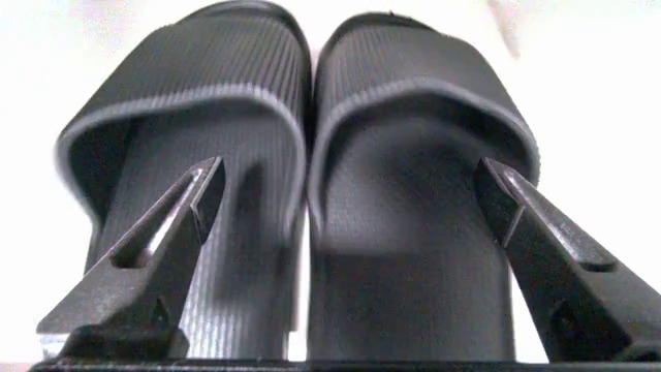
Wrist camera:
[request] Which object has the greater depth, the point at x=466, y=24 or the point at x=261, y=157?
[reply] point at x=466, y=24
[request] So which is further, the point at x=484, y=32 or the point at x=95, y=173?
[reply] point at x=484, y=32
